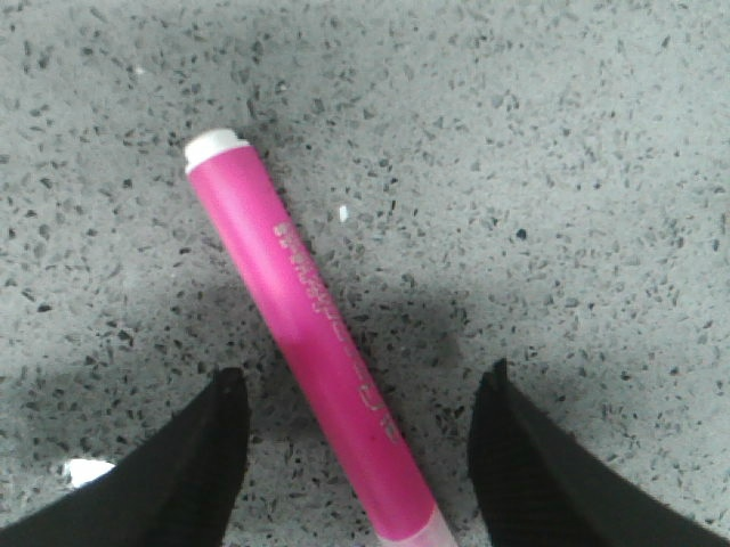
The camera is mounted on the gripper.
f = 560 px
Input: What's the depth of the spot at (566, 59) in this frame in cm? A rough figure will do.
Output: 14 cm
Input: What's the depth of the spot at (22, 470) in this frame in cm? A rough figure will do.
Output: 12 cm
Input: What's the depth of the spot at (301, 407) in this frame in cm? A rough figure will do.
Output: 13 cm
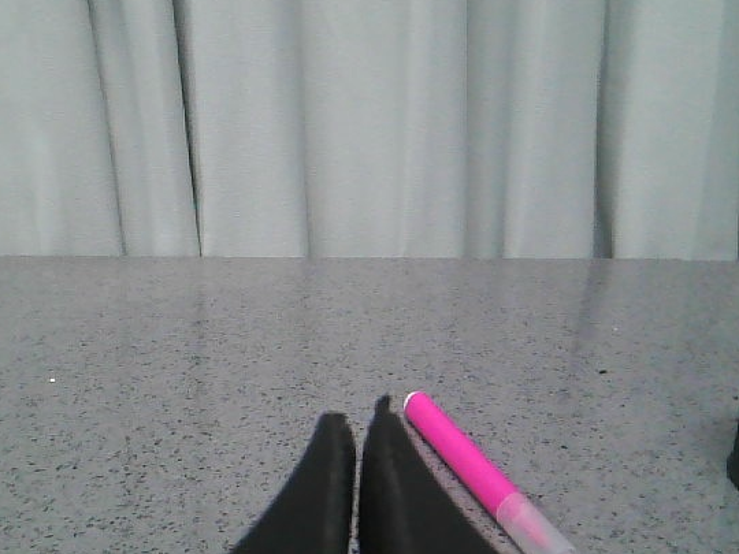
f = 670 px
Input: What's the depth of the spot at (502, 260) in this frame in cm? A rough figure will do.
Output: 67 cm
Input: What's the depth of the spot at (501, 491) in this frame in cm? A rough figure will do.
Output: 27 cm
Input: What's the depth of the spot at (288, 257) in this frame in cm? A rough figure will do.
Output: 65 cm
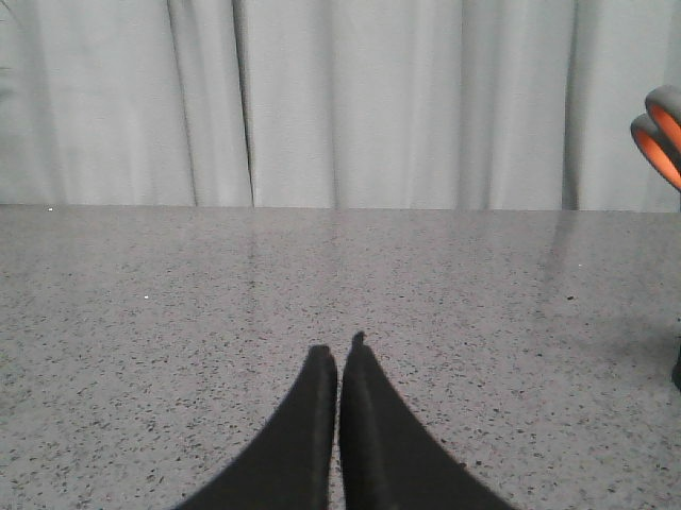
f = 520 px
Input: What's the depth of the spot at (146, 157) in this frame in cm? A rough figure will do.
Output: 64 cm
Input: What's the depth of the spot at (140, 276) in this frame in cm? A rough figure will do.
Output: 45 cm
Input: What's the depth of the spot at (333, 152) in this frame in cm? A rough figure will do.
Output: 66 cm
